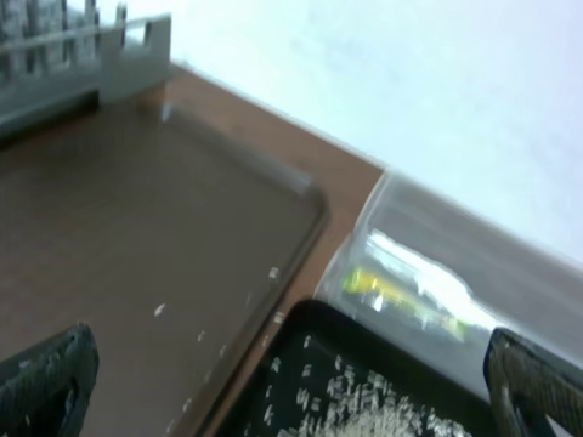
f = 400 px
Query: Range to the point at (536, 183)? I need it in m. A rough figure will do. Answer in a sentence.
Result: The depth at the point at (536, 183) is 0.57 metres.
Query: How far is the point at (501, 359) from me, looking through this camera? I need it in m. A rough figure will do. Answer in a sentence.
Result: The depth at the point at (501, 359) is 0.09 metres.
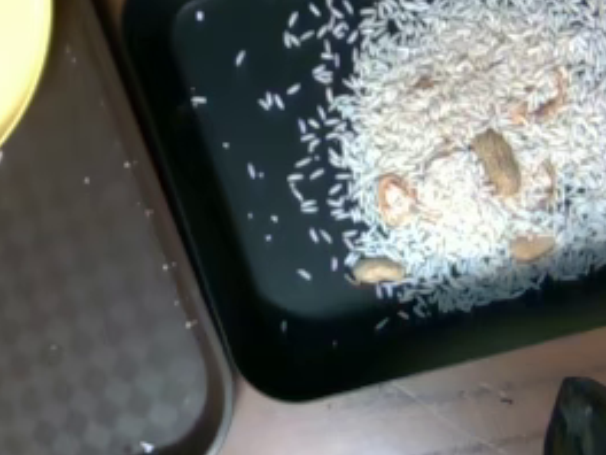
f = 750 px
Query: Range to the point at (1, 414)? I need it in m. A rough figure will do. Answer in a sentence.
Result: The depth at the point at (1, 414) is 0.36 metres.
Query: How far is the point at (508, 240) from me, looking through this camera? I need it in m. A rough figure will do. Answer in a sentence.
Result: The depth at the point at (508, 240) is 0.32 metres.
